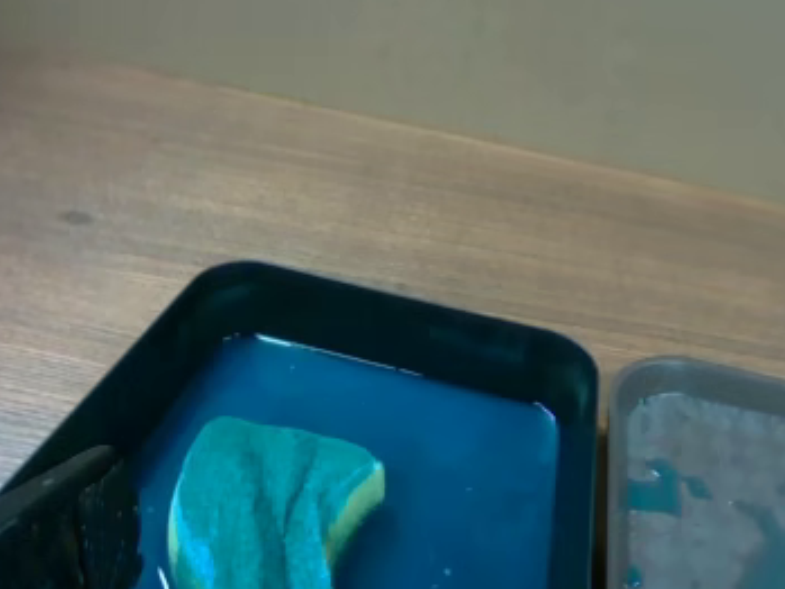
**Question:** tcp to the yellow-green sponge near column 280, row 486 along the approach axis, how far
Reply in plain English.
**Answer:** To be level with the yellow-green sponge near column 280, row 486, the gripper must still advance 4.5 in.

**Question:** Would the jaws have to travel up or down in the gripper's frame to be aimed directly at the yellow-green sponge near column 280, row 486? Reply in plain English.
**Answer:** In the tool frame, the vertical direction toward the yellow-green sponge near column 280, row 486 is down.

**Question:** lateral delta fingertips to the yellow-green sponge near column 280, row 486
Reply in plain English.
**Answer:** The left/right gap between the gripper fingers and the yellow-green sponge near column 280, row 486 measures 3.0 in left.

